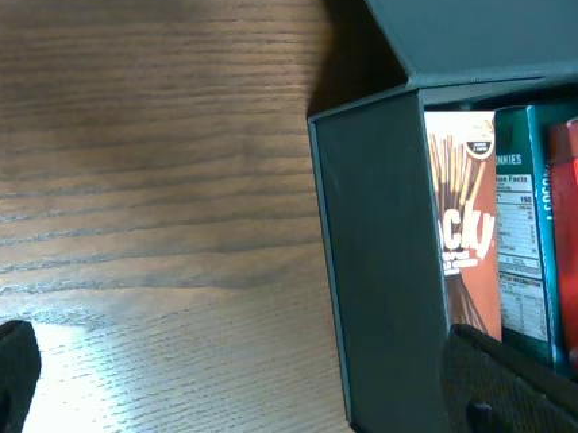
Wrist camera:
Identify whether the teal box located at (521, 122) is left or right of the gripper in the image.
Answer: My answer: right.
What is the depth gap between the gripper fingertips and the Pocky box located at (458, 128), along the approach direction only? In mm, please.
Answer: 158 mm in the pointing direction.
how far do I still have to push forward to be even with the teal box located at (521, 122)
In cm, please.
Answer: Close to 16.3 cm.
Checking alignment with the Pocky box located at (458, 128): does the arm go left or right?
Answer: My answer: right.
